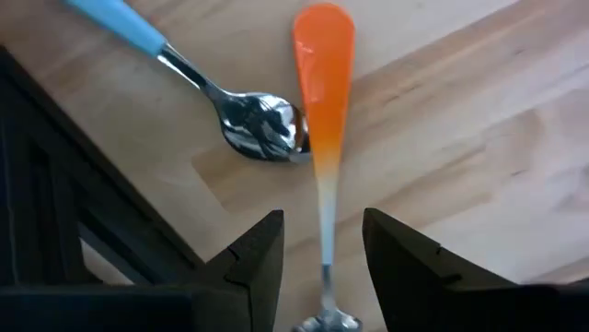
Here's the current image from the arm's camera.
### left or right for the light blue handle
Reply in plain English.
Relative to the end effector, the light blue handle falls on the left.

### Across and up/down, how far is the orange spoon from where the TCP is pointing? Measure in inches. A rough figure will do. Reply in plain English.
Lining the jaws up with the orange spoon requires a translation of 0 in left and 3 in up.

### In the end effector frame, what up/down move lines me up with the light blue handle? Measure in inches. A rough figure will do. Reply in plain English.
According to the wrist camera, the light blue handle sits relative to the claw's center line at 3 in up.

